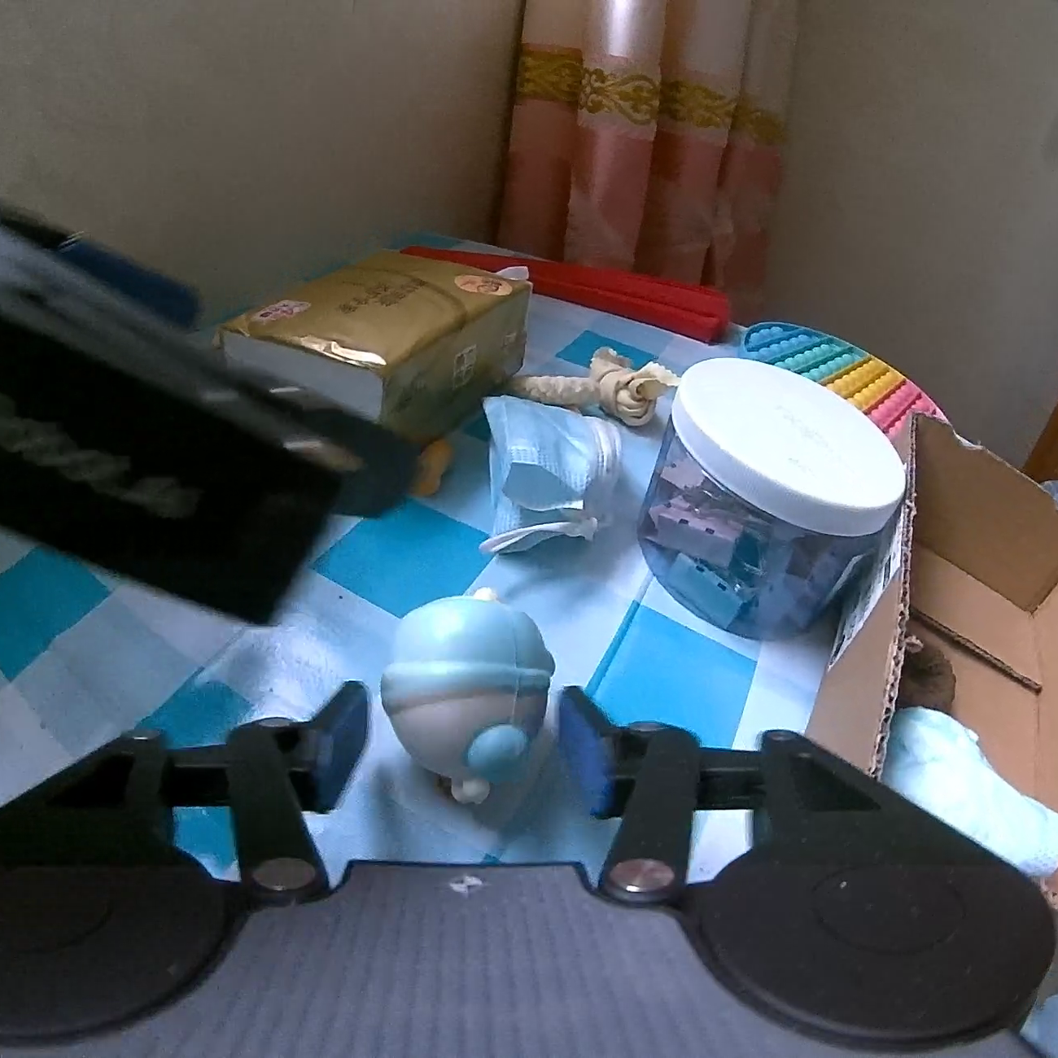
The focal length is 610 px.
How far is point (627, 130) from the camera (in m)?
0.426
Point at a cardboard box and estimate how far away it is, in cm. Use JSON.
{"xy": [967, 519], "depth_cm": 22.7}
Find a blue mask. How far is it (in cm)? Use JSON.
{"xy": [556, 461], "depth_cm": 21.3}
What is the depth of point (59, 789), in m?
0.071
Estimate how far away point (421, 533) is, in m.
0.236
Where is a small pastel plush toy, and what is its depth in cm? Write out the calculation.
Pixel: (465, 684)
Edge pixels: (415, 609), (524, 763)
Size in the image = √((524 - 415)² + (763 - 609)²) = 189 px
Physical size ≈ 4.5 cm
Distance from the camera = focal length × physical size / size in the image = 610 × 4.5 / 189 = 14.5 cm
